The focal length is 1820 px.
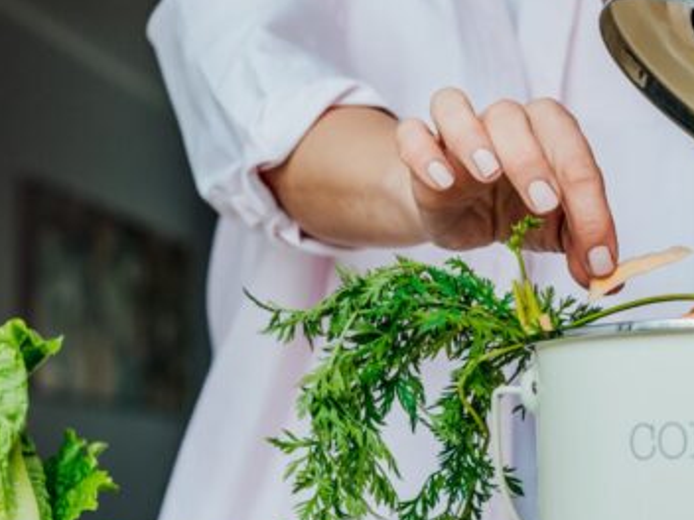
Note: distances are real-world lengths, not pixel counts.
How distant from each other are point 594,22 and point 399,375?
0.66 meters

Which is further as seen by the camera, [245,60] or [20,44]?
[20,44]

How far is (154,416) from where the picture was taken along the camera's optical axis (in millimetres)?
7402

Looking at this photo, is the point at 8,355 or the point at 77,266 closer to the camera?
the point at 8,355

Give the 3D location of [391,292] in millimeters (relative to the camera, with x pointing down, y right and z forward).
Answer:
(14, 19, 787)

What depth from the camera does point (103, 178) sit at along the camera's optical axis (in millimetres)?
7077

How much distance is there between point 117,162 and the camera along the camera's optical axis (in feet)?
23.5

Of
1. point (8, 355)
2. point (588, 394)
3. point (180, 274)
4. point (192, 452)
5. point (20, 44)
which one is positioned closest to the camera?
point (588, 394)

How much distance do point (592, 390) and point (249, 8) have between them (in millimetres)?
604

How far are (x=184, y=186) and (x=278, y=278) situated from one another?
644 centimetres

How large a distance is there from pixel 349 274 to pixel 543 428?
0.41ft

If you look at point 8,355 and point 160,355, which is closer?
point 8,355

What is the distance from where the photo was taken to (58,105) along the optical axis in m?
6.69

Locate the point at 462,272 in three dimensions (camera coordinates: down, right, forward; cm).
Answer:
(1, 5, 83)

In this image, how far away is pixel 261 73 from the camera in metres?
1.15

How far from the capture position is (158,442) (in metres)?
7.46

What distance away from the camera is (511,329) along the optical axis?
784 millimetres

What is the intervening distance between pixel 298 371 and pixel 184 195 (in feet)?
21.3

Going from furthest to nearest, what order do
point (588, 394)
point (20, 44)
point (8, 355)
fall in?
point (20, 44), point (8, 355), point (588, 394)

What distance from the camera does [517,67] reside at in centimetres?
137

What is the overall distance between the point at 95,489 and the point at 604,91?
2.11ft

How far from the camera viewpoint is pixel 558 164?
31.4 inches

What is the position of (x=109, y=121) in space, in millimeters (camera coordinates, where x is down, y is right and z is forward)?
(-536, -913, 7095)
